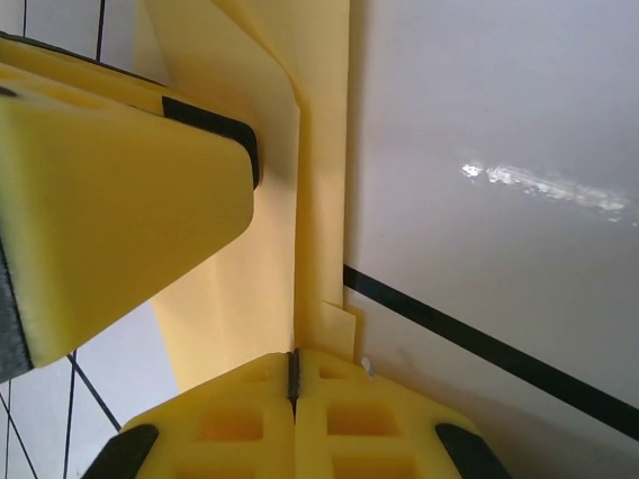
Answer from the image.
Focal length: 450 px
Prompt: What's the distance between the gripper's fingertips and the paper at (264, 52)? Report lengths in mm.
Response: about 70 millimeters

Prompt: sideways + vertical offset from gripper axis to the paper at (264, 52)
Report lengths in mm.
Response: left 7 millimeters, then up 61 millimeters

